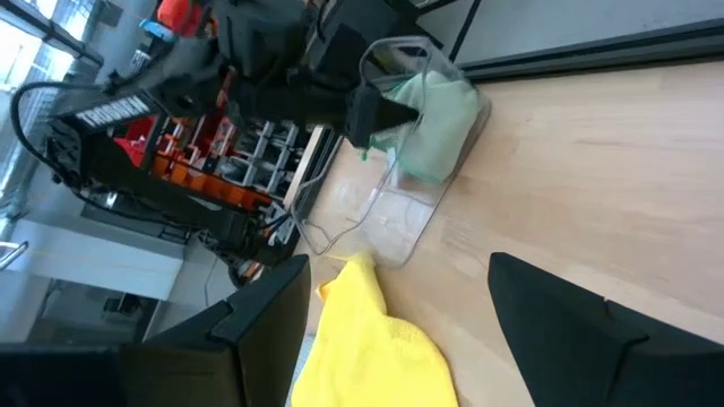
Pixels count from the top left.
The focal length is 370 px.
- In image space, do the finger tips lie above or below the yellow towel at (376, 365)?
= above
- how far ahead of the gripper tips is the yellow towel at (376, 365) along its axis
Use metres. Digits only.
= 0.206
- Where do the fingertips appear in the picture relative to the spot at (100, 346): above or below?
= above
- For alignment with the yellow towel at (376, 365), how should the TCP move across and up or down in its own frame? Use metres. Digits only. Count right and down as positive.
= (0.002, 0.239)
